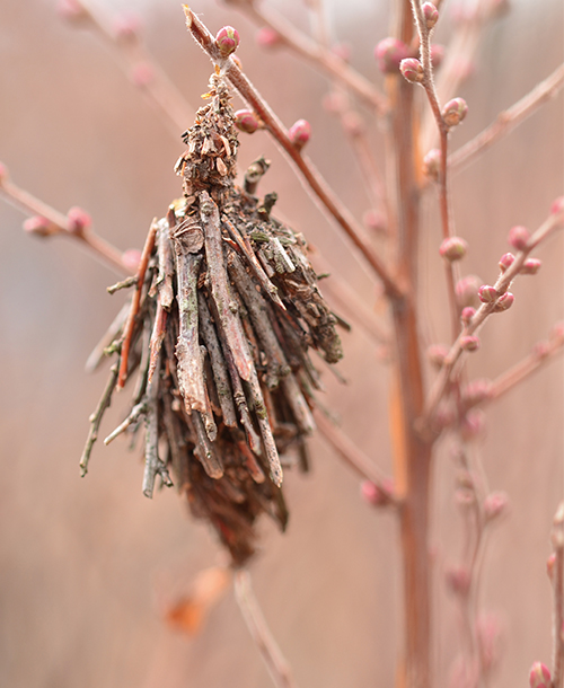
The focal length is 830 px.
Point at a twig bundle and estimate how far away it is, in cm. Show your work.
Pixel: (223, 341)
Endpoints: (217, 73), (237, 564)
Size in the image = sqrt((237 - 217)^2 + (564 - 73)^2) = 491 px
Real size: about 4.7 cm
Distance from the camera = focal length * real size / size in the image = 830 * 4.7 / 491 = 7.9 cm
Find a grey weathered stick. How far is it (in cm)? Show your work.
Pixel: (222, 285)
Endpoints: (202, 193), (245, 378)
Size in the image = sqrt((245 - 202)^2 + (378 - 193)^2) = 190 px
Real size: about 1.8 cm
Distance from the camera = focal length * real size / size in the image = 830 * 1.8 / 190 = 7.9 cm
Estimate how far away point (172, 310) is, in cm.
8.1
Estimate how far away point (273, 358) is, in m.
0.082
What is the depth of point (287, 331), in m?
0.083
